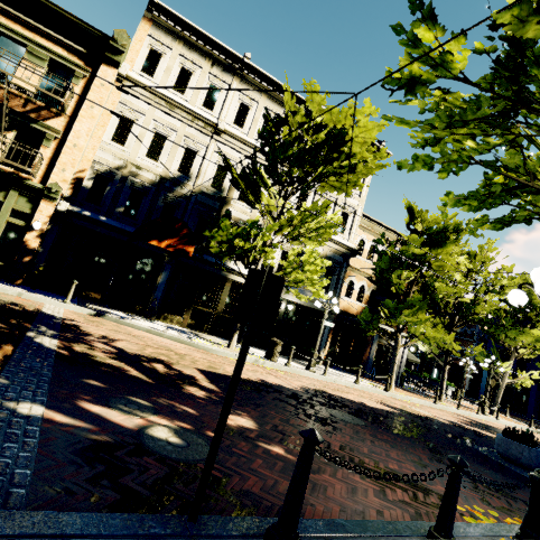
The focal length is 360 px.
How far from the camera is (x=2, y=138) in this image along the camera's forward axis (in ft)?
40.9

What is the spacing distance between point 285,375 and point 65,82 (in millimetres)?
13986

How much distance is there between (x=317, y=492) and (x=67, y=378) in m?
4.01

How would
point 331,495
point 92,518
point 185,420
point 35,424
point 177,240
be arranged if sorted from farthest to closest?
point 177,240 > point 185,420 > point 331,495 > point 35,424 > point 92,518

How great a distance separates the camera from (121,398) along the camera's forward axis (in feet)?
18.1

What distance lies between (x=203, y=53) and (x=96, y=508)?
1972cm

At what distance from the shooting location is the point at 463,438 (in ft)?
40.0

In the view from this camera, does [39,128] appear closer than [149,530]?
No

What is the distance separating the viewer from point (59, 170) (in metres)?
14.3

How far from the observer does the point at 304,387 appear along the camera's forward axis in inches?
486

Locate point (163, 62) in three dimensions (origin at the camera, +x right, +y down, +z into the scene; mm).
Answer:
(-5266, -10236, 16797)

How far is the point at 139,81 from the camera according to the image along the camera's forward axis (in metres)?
16.0

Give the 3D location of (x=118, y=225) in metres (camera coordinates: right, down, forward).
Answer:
(-6.80, -2.03, 15.82)

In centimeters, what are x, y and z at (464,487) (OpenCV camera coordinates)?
(343, 382, 669)

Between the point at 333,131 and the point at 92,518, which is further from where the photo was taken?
the point at 333,131

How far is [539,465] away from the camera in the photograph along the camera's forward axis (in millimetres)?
9520

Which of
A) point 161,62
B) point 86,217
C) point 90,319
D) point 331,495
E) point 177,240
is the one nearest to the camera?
point 331,495

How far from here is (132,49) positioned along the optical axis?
628 inches

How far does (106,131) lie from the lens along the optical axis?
15778mm

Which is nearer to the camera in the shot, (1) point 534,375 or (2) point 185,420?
(2) point 185,420

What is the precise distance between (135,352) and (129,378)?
8.42 feet

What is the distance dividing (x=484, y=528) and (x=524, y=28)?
5600mm

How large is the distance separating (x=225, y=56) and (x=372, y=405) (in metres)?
17.7
